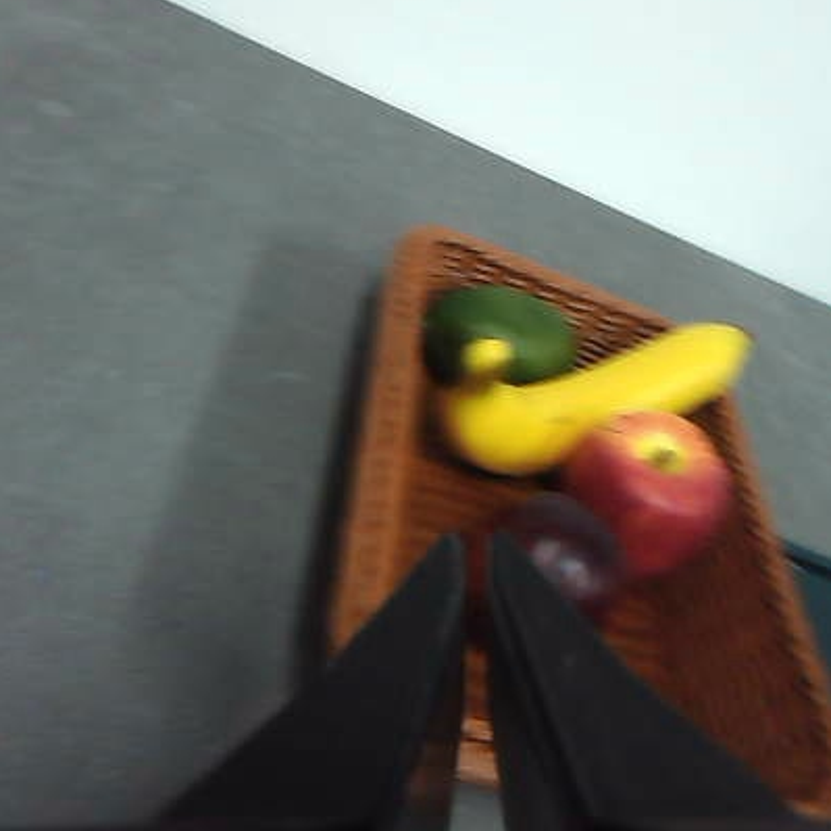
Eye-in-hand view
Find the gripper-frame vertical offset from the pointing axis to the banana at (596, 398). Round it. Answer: 11 cm down
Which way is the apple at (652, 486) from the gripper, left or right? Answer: Right
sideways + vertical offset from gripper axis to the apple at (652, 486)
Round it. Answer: 7 cm to the right, 12 cm down
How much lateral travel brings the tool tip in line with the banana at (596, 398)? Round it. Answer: 6 cm to the right
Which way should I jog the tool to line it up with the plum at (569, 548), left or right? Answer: Right
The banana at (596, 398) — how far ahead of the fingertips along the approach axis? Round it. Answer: 30 cm
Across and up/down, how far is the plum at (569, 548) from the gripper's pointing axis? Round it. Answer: 3 cm to the right, 12 cm down
